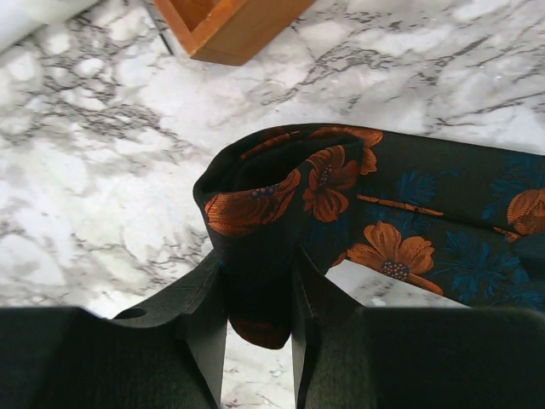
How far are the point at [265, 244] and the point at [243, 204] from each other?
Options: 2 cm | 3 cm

2 cm

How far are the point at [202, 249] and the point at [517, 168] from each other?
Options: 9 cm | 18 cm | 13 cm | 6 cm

18 cm

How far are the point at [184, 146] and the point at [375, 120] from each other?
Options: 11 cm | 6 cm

11 cm

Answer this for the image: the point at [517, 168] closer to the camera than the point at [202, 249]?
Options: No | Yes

Yes

